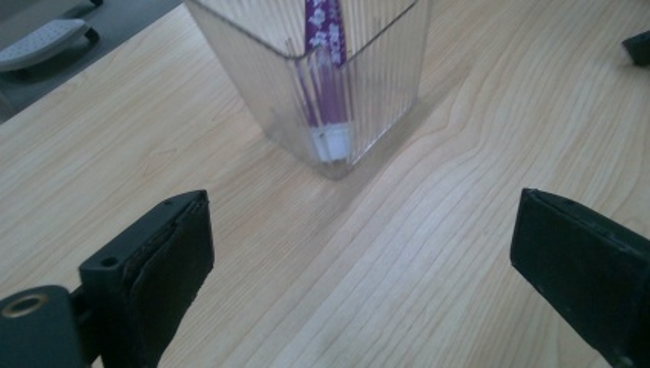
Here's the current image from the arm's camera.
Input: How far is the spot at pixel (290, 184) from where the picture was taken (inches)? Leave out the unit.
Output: 9
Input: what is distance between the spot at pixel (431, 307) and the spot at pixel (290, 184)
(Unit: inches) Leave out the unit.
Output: 5
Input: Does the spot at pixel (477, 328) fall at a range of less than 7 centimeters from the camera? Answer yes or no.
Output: No.
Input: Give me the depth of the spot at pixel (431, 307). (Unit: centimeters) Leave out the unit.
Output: 18
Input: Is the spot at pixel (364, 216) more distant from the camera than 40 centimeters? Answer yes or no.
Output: No.
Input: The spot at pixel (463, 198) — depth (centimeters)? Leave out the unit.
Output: 20
